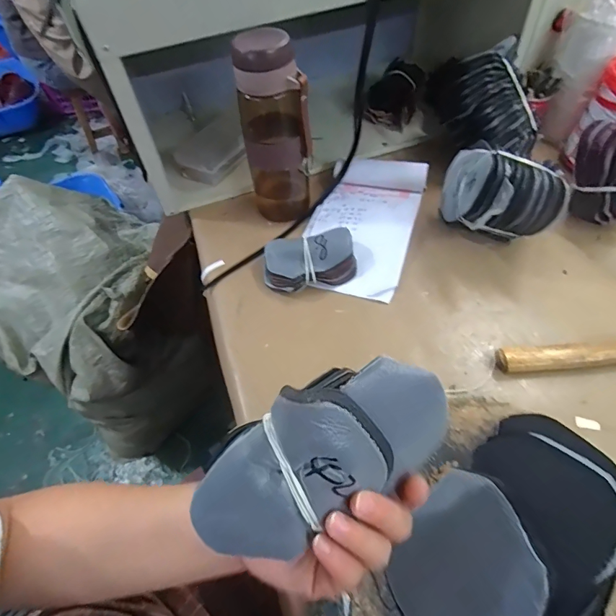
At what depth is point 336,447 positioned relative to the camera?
0.689 ft

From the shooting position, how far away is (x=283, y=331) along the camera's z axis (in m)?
0.48

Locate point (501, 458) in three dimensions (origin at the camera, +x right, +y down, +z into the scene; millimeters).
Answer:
(151, 117, 313)

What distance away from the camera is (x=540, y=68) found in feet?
1.94

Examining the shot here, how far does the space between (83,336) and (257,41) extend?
0.59m

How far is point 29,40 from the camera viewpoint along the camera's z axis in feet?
4.18

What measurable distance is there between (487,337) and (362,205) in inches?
9.49

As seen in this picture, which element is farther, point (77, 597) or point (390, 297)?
point (390, 297)

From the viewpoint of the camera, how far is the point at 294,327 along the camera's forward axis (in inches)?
19.01

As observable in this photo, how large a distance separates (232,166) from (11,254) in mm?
590

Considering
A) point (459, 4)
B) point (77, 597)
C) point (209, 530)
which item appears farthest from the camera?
point (459, 4)

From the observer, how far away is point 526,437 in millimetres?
327

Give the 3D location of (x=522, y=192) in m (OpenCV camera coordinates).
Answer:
(0.229, -0.123, 0.430)

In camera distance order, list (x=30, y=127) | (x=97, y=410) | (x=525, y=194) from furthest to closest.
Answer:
(x=30, y=127), (x=97, y=410), (x=525, y=194)

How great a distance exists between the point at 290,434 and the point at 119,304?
64.4cm

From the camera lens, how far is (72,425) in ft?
3.75

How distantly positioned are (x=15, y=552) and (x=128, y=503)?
83 millimetres

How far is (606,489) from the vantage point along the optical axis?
295mm

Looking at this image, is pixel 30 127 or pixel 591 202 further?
pixel 30 127

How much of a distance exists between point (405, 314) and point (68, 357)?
636 mm

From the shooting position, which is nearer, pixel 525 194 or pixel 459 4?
pixel 525 194

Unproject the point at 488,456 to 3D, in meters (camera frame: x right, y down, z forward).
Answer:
(0.141, 0.116, 0.315)

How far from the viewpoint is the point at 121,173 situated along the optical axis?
1710mm
